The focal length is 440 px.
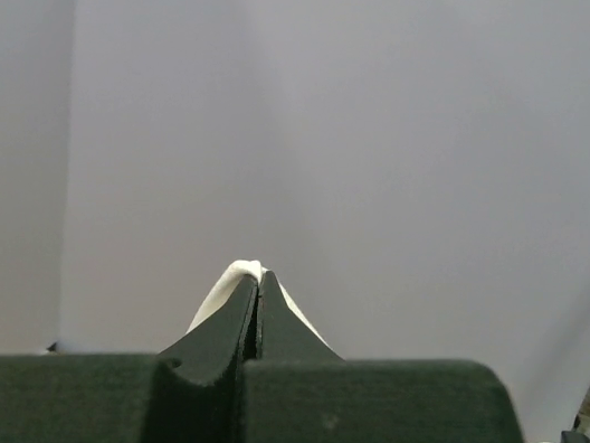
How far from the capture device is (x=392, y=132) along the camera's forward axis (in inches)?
27.10

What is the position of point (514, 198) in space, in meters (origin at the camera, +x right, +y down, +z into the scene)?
(0.336, -0.035, 0.680)

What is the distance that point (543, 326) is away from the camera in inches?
28.54

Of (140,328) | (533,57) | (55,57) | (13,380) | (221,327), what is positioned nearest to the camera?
(13,380)

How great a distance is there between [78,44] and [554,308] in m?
0.919

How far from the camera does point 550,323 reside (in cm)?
72.3

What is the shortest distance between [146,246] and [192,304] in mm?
145

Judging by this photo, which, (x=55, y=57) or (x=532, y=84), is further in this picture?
(x=55, y=57)

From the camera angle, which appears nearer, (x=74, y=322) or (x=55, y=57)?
(x=55, y=57)

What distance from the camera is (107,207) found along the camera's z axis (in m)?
0.834

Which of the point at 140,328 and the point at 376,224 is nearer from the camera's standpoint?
the point at 376,224

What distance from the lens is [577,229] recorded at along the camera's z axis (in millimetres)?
672

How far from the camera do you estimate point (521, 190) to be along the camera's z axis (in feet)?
2.212

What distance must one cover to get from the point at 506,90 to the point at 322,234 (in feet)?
1.157

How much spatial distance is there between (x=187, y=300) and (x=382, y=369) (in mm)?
861

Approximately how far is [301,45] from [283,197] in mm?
244

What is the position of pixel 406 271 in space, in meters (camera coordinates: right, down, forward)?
(0.187, 0.084, 0.745)

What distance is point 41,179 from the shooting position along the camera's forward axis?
781 mm

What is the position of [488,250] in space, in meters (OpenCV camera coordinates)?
(0.310, 0.046, 0.710)

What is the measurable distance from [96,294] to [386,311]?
59.2 centimetres

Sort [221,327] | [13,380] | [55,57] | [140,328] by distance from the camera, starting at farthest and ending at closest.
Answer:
[140,328], [55,57], [221,327], [13,380]

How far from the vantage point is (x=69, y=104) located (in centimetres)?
78.9

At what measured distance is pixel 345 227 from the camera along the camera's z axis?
29.26 inches
